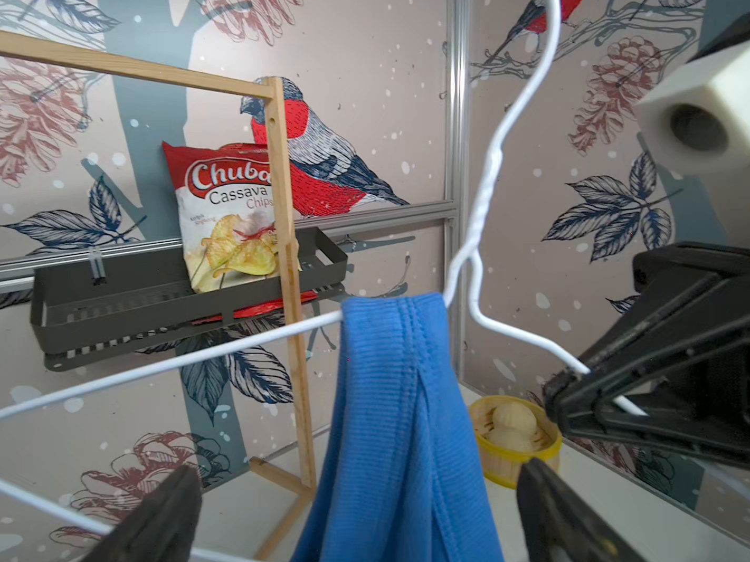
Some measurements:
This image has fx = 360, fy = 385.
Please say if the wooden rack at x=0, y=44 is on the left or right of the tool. Left.
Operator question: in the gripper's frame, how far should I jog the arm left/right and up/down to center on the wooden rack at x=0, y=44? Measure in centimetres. 21.9 cm left and 10.9 cm up.
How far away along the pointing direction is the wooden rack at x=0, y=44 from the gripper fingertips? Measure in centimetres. 19.7 cm.
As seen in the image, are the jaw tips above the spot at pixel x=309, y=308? No.
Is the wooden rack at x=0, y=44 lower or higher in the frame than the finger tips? Higher.
